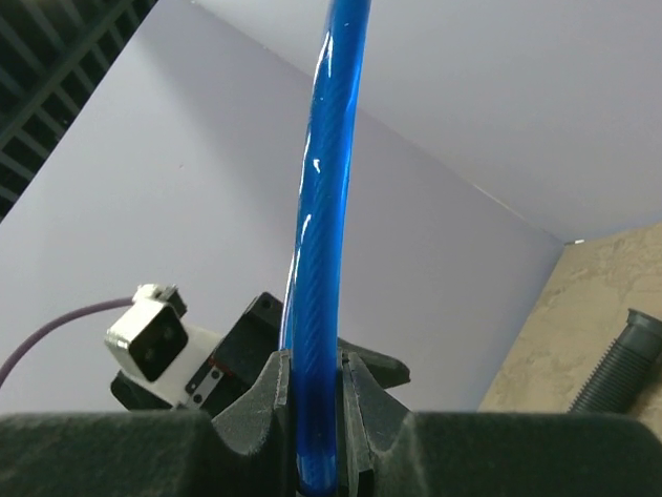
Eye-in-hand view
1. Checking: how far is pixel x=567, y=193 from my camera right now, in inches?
Approximately 29.0 inches.
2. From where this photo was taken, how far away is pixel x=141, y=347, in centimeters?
Approximately 28.9 centimeters.
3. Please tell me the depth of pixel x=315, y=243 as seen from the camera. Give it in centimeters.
Approximately 11.1 centimeters.
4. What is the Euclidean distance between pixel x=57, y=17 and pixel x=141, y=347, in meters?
Approximately 2.373 meters.
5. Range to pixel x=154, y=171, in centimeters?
Approximately 84.6 centimeters.
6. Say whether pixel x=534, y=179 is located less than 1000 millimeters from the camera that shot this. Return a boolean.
True
